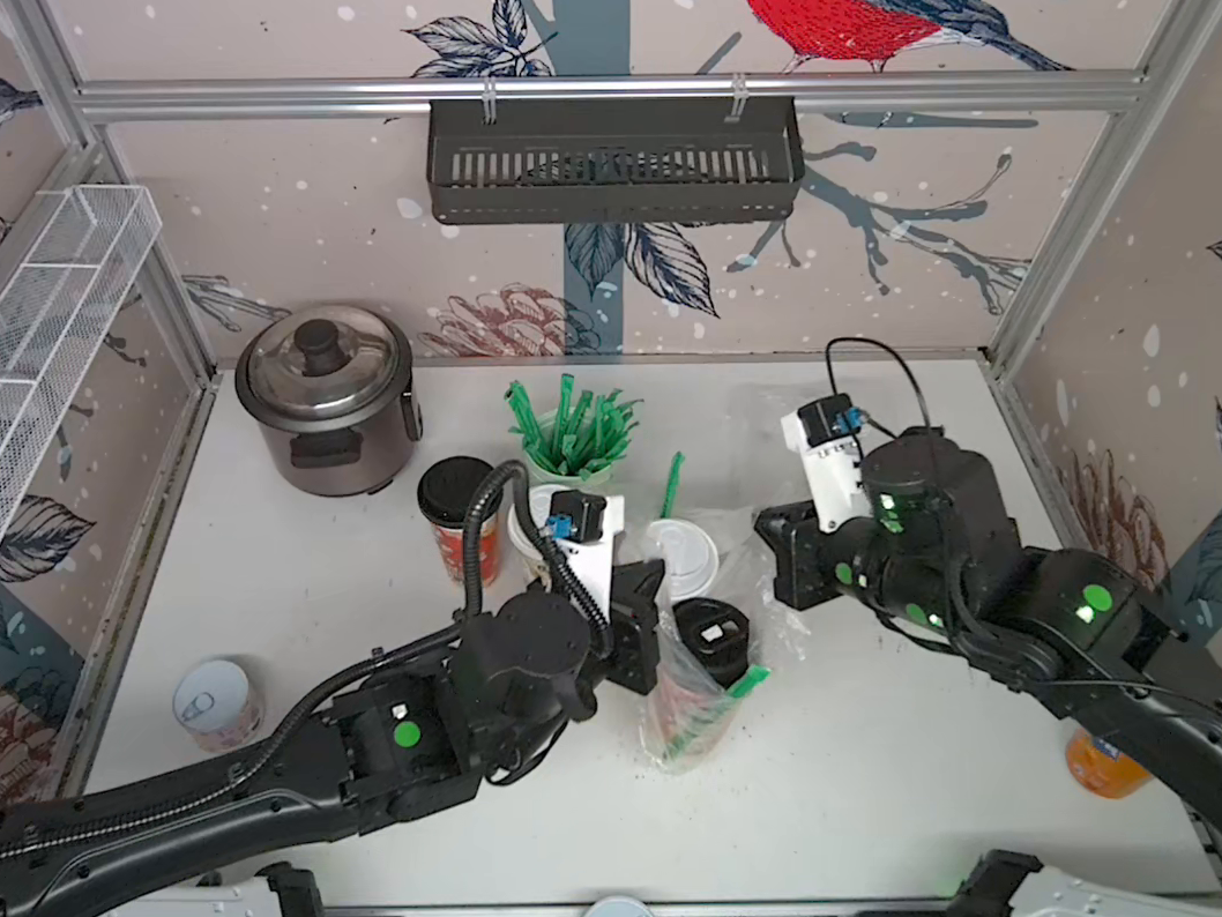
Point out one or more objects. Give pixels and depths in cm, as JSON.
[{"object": "black hanging wire basket", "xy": [630, 159], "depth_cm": 108.1}, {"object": "silver rice cooker", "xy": [332, 403], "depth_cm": 93.9}]
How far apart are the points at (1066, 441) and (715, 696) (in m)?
0.741
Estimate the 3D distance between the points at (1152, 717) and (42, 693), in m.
1.005
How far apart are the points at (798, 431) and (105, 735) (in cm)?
78.8
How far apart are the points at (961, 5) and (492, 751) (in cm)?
89.7
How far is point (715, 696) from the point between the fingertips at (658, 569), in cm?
10.9
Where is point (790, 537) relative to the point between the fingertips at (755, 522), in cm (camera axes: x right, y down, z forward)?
-0.2, -0.2, -11.1
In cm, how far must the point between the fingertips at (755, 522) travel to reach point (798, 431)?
11.7
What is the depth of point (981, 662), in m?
0.488
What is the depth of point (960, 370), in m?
1.239
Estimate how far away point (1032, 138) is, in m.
1.003
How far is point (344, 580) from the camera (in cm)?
101.2
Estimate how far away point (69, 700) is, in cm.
96.0
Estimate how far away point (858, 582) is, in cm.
56.6
